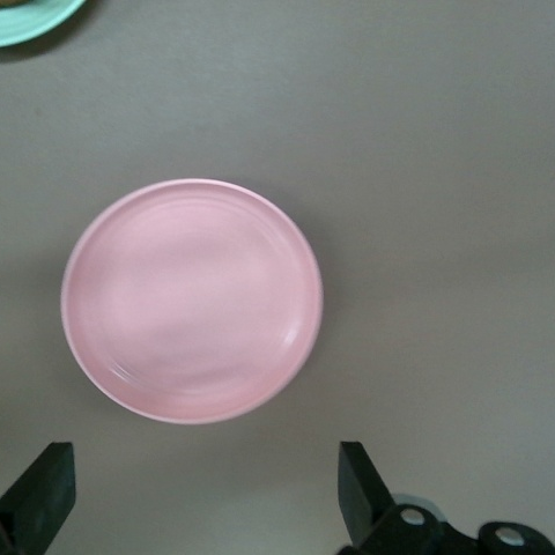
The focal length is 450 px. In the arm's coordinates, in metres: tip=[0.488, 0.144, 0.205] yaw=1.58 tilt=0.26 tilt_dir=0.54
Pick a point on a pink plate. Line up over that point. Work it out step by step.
Pink plate: pixel (192, 300)
Where the gripper would land: (188, 282)
Gap right in the picture ≈ 0.002 m
Gap up in the picture ≈ -0.015 m
Picture right, in the arm's axes = (cos(yaw), sin(yaw)) = (cos(1.58), sin(1.58)) = (-0.009, 1.000)
Picture up, in the arm's axes = (-sin(yaw), cos(yaw)) = (-1.000, -0.009)
Move = gap right * picture right + gap up * picture up = 0.002 * (-0.009, 1.000) + (-0.015) * (-1.000, -0.009) = (0.015, 0.002) m
Goal = tip + move = (0.488, 0.144) + (0.015, 0.002) = (0.503, 0.146) m
Distance to move = sqrt(0.015^2 + 0.002^2) = 0.015 m
Lined up already (within 0.02 m)? 0.015 < 0.02, so yes
